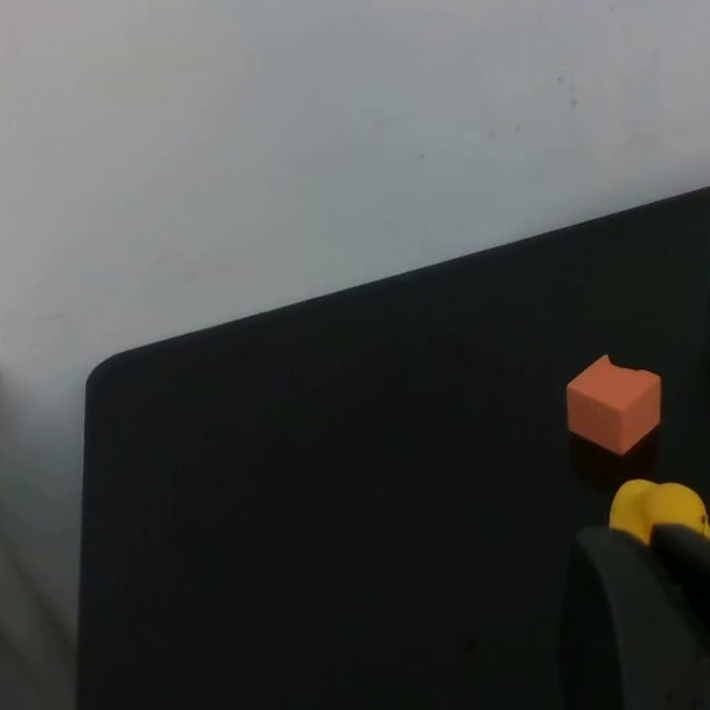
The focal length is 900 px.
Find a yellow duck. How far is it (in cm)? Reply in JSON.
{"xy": [658, 511], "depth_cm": 45.8}
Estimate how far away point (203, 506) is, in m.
0.582
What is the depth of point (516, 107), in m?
0.686
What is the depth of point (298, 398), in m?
0.652
